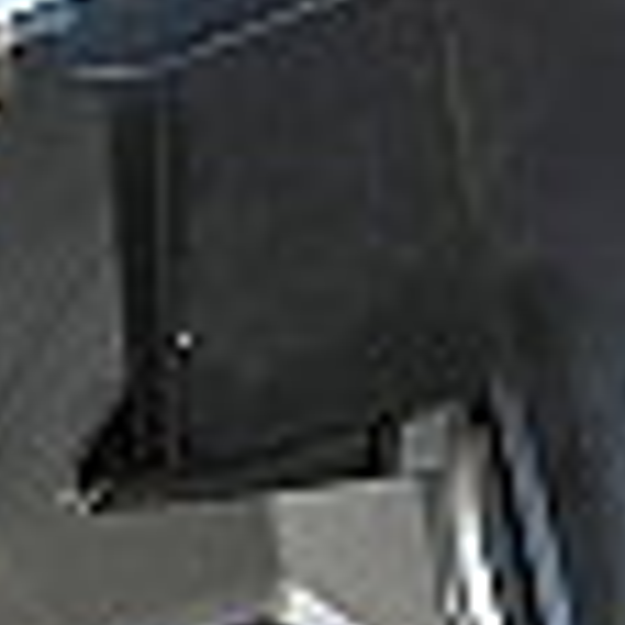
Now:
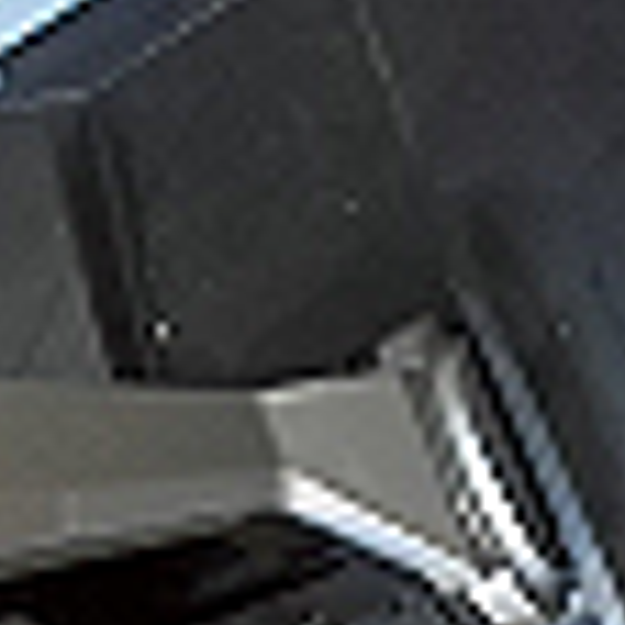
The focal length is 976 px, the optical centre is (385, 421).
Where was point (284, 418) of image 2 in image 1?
[293, 524]
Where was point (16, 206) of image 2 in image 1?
[63, 178]
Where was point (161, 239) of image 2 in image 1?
[203, 240]
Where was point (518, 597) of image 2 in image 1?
out of view
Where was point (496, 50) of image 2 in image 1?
[579, 130]
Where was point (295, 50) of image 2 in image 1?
[374, 74]
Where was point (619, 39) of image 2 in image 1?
out of view
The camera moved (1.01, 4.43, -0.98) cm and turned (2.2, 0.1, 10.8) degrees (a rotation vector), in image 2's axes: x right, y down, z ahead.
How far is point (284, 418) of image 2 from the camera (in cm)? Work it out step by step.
In image 1: (293, 524)
Lens distortion: small
Without the rotation = (293, 524) rotated by (-2.2, -0.1, -10.8) degrees = (315, 578)
Disparity in y = 578 - 418 = 160 px
Pixels from centre = 578 - 421 = 157 px
Depth = (focal length · move down - pixels from centre · move ahead) / disparity = (976 · 4.43 - 157 · (-0.98)) / 160 = (4323.68 - (-153.86)) / 160 = 4477.54 / 160 = 28.0 cm
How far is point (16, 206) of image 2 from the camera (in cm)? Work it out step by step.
In image 1: (63, 178)
Lens distortion: small
Without the rotation = (63, 178) rotated by (-2.2, -0.1, -10.8) degrees = (27, 281)
Disparity in y = 281 - 206 = 75 px
Pixels from centre = 281 - 421 = -140 px
Depth = (focal length · move down - pixels from centre · move ahead) / disparity = (976 · 4.43 - (-140) · (-0.98)) / 75 = (4323.68 - 137.2) / 75 = 4186.48 / 75 = 55.8 cm
